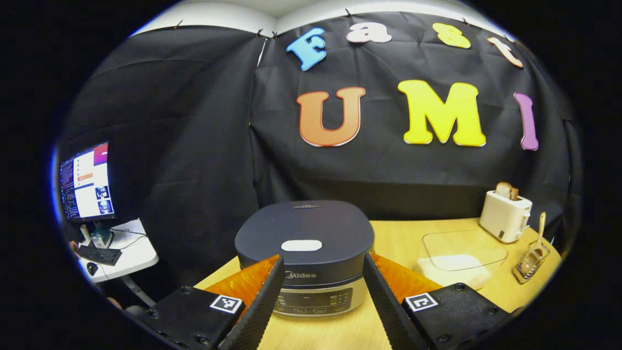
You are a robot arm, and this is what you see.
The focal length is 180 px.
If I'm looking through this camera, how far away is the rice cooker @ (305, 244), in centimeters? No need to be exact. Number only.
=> 19
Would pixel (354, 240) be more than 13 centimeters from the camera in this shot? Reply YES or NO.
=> YES
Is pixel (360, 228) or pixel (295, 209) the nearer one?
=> pixel (360, 228)
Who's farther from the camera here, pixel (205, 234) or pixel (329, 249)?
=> pixel (205, 234)
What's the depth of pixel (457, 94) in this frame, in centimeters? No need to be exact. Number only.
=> 40
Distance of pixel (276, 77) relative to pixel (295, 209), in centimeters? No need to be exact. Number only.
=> 83
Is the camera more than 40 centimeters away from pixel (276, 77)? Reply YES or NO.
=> YES
